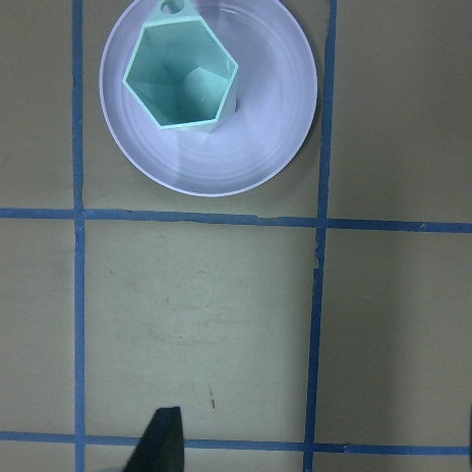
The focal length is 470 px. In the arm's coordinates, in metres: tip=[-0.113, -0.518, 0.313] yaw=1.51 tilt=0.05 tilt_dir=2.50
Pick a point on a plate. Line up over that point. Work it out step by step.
Plate: at (262, 122)
Going straight down, the gripper lands at: (293, 278)
Offset right in the image ~ -0.027 m
Offset up in the image ~ 0.156 m
Image right, in the arm's axes = (cos(yaw), sin(yaw)) = (cos(1.51), sin(1.51)) = (0.061, 0.998)
Image up, in the arm's axes = (-sin(yaw), cos(yaw)) = (-0.998, 0.061)
Move = offset right * image right + offset up * image up = -0.027 * (0.061, 0.998) + 0.156 * (-0.998, 0.061) = (-0.157, -0.017) m
New position = tip + move = (-0.113, -0.518) + (-0.157, -0.017) = (-0.270, -0.535) m
Length of the move = sqrt((-0.157)**2 + (-0.017)**2) = 0.158 m
Lined up already (within 0.02 m)? 0.158 >= 0.02, so no
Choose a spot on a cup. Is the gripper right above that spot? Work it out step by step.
Cup: at (179, 75)
Going straight down, the gripper lands at: (293, 278)
Offset right in the image ~ -0.103 m
Offset up in the image ~ 0.198 m
Image right, in the arm's axes = (cos(yaw), sin(yaw)) = (cos(1.51), sin(1.51)) = (0.061, 0.998)
Image up, in the arm's axes = (-sin(yaw), cos(yaw)) = (-0.998, 0.061)
Move = offset right * image right + offset up * image up = -0.103 * (0.061, 0.998) + 0.198 * (-0.998, 0.061) = (-0.204, -0.091) m
New position = tip + move = (-0.113, -0.518) + (-0.204, -0.091) = (-0.317, -0.609) m
Length of the move = sqrt((-0.204)**2 + (-0.091)**2) = 0.223 m
Lined up (within 0.02 m)? 0.223 >= 0.02, so no
